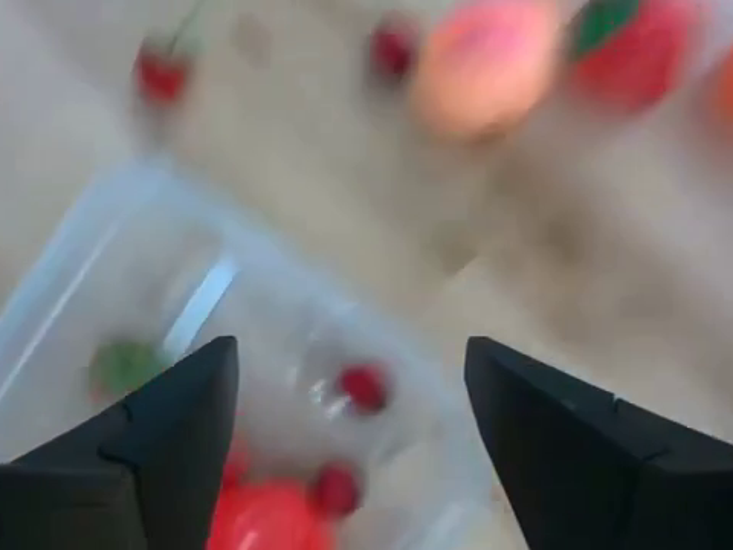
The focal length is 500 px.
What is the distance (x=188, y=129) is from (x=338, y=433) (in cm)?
16.5

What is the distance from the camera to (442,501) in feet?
0.721

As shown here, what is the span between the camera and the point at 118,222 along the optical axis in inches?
9.58

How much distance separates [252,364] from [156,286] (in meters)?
0.063

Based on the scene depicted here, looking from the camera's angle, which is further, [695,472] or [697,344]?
[697,344]

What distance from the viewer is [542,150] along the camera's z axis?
0.228 metres

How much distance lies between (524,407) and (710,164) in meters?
0.191

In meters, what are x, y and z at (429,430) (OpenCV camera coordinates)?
(0.027, 0.068, 0.222)

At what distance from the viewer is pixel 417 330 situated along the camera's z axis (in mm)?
226

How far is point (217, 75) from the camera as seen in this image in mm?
245

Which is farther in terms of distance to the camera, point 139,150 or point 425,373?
point 139,150

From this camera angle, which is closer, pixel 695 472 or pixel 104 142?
pixel 695 472

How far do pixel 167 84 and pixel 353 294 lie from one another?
0.139 m

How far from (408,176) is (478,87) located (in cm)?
5.2

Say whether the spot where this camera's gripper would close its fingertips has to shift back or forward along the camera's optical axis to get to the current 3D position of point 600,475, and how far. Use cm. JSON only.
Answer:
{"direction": "back", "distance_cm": 4.0}

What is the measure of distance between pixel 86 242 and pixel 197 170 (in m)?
0.070

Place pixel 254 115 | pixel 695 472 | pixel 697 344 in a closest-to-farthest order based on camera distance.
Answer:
pixel 695 472, pixel 697 344, pixel 254 115

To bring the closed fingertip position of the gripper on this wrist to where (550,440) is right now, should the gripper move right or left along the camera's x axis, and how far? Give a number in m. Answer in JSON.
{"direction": "right", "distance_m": 0.028}

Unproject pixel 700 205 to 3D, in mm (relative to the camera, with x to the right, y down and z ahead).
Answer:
(139, -29, 221)

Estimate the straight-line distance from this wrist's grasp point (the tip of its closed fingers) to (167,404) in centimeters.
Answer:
4.9

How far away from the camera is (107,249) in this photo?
0.796 feet

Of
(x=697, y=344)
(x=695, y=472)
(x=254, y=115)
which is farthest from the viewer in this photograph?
(x=254, y=115)

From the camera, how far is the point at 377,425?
0.223 m

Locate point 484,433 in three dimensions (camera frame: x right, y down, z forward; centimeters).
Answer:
(2.3, 3.1, 10.1)

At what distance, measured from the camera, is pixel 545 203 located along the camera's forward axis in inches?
8.90

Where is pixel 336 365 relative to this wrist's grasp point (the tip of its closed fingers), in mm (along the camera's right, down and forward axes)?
(-14, 23, 117)

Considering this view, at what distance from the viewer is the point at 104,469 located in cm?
5.1
